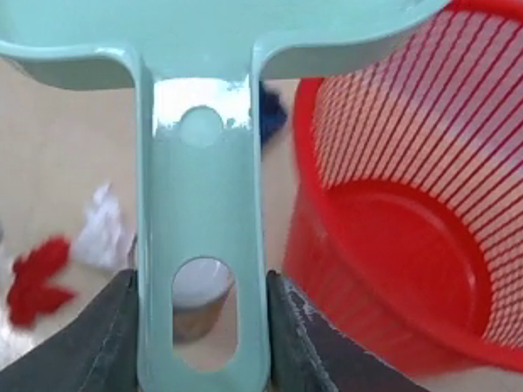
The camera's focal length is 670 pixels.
In this photo, of the red basket at (487, 230) and the point at (491, 26), the one closer to the camera is the point at (491, 26).
Of the point at (16, 183) and the point at (329, 335), the one sitting further away is the point at (16, 183).
Relative to the camera, the point at (446, 88) sits at a depth of 51.9 cm.
The depth of the point at (337, 204) is 59.9 cm.
The point at (417, 58) is farther from the camera than the point at (262, 43) by 33.5 cm.
